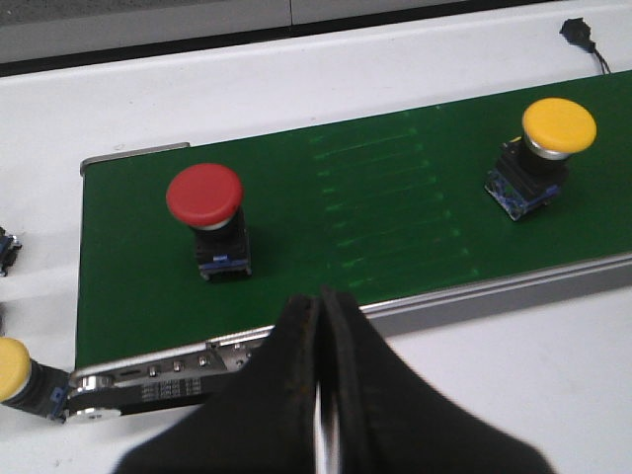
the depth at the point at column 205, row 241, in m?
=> Its depth is about 0.273 m.
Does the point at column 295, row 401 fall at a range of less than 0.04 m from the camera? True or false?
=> False.
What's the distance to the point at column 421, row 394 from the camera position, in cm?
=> Maybe 7.4 cm.
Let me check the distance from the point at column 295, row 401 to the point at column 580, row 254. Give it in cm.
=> About 29.0 cm, straight-line.
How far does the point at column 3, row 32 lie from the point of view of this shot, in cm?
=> Close to 45.7 cm.
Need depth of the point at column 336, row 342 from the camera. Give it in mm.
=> Roughly 92 mm.
